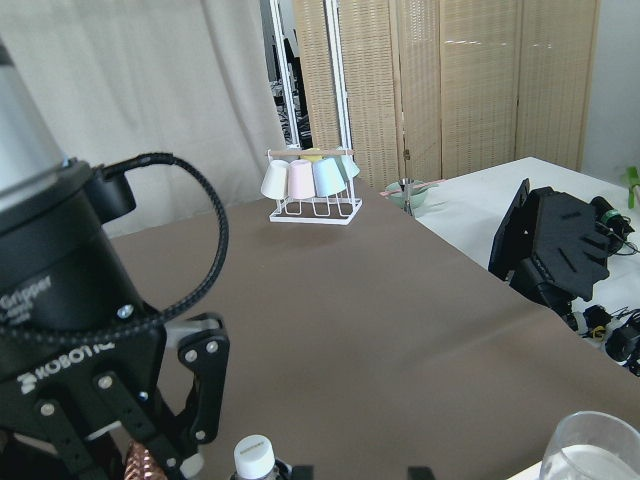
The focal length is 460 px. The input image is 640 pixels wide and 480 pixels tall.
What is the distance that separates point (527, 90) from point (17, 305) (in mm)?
2442

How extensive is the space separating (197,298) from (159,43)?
5.702ft

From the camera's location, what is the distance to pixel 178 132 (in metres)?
1.84

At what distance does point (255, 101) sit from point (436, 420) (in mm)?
1529

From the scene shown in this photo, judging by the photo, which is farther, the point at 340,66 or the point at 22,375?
the point at 340,66

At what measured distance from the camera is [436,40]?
2.01 m

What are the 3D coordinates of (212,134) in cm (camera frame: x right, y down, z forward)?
(-44.1, -42.3, 187.8)

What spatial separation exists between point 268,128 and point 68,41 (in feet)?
2.53

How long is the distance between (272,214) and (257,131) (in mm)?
736

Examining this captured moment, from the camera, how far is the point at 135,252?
1217mm

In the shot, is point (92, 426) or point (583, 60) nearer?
point (92, 426)

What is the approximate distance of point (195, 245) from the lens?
47.29 inches

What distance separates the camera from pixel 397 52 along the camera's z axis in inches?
69.08

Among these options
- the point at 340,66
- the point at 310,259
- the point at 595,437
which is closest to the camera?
the point at 595,437

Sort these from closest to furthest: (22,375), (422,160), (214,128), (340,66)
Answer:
(22,375), (340,66), (214,128), (422,160)

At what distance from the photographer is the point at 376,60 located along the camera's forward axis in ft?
5.86

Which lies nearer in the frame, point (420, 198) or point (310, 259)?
point (310, 259)

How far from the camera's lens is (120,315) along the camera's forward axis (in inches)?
8.36

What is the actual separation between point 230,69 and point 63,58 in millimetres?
586

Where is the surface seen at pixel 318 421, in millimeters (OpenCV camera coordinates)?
(-4, 257, 648)

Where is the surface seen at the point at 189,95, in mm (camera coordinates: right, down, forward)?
(-513, -557, 1800)

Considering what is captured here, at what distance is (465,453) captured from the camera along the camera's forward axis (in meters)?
0.57

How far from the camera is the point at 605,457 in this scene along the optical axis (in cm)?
36.9
